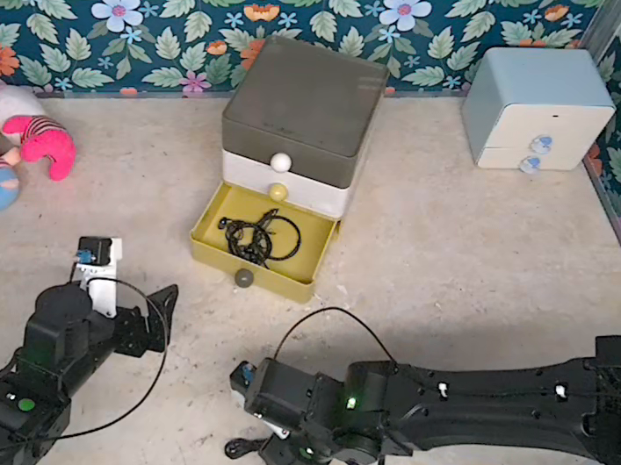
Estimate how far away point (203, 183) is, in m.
1.101
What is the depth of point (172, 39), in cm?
116.9
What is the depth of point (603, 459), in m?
0.431
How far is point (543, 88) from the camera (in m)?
1.022
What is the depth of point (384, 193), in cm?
109.3
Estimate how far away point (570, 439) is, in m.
0.464
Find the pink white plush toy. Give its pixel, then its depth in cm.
(22, 117), 106.7 cm
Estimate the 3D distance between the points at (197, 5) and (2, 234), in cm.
50.5
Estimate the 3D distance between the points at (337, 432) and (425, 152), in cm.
66.8
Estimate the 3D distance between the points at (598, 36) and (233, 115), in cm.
69.5
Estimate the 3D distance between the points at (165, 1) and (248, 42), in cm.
16.8
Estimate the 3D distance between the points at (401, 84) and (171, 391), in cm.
72.6
